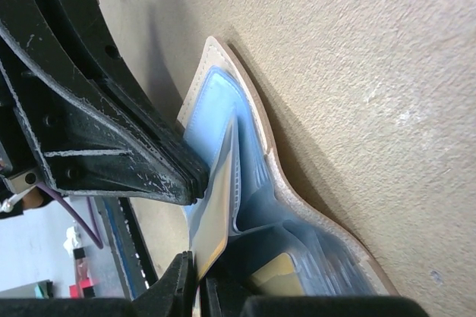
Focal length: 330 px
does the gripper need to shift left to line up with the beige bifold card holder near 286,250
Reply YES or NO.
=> NO
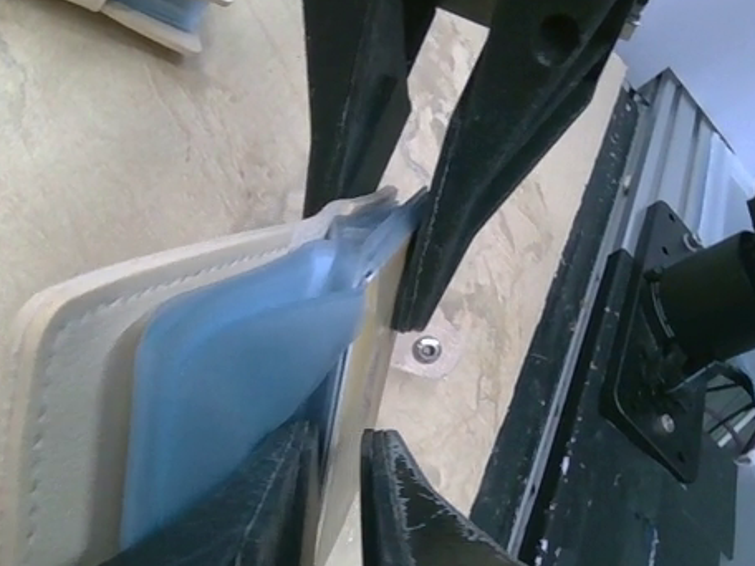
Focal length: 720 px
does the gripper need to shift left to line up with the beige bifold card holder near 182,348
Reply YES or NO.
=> YES
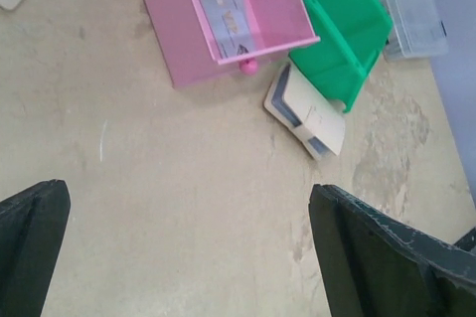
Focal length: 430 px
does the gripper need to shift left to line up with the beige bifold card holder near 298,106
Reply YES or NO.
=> NO
